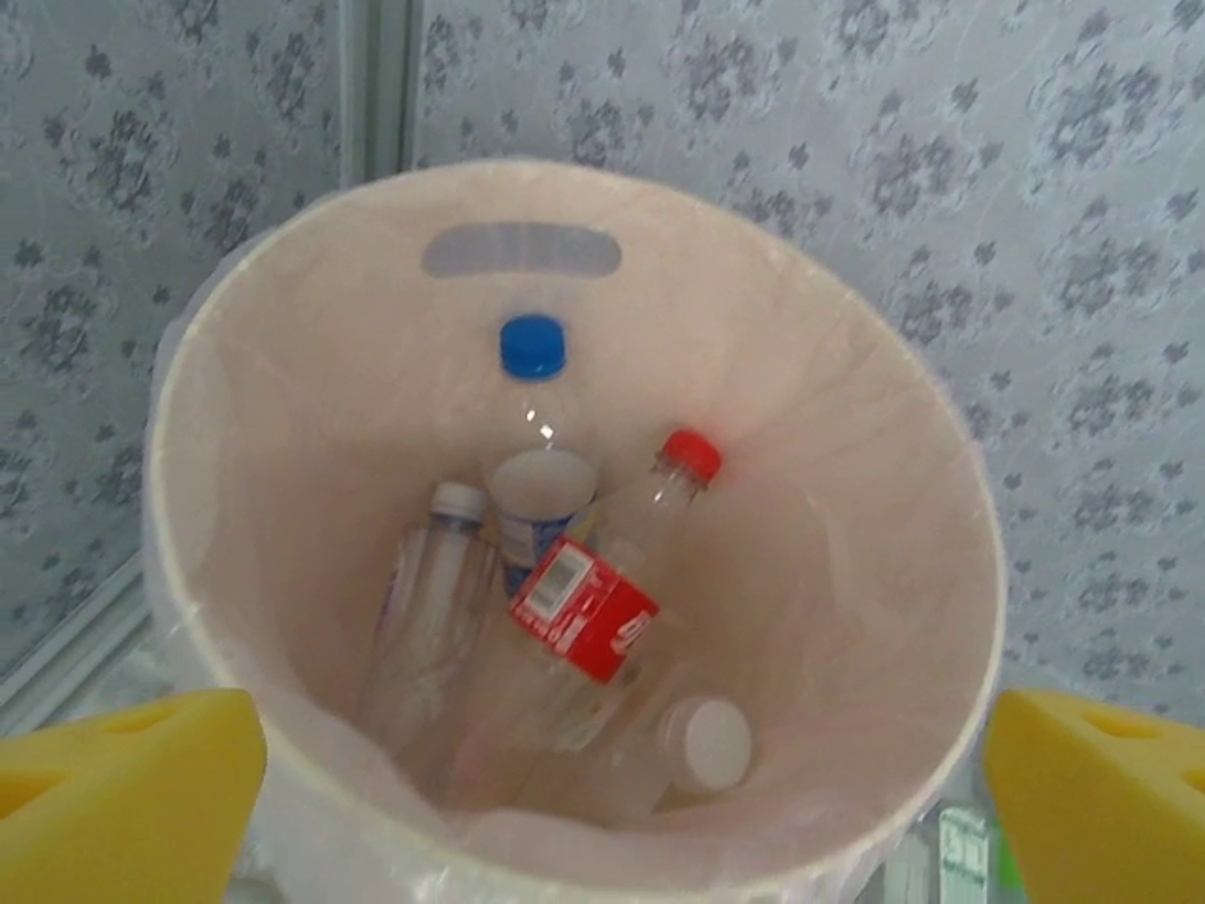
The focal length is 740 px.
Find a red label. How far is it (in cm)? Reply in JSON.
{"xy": [586, 607], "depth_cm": 33.4}
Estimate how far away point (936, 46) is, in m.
0.35
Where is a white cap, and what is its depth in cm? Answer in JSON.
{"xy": [714, 741], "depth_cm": 33.3}
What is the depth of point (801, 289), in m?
0.31
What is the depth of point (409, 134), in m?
0.50
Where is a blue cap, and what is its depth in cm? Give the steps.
Position in the image: (531, 347)
Edge pixels: (499, 348), (565, 348)
Apparent size = 565 - 499 = 66 px
Actual size ≈ 3.0 cm
Distance from the camera = focal length × actual size / apparent size = 740 × 3.0 / 66 = 33.6 cm
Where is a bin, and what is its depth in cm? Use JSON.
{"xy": [857, 473], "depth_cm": 30.7}
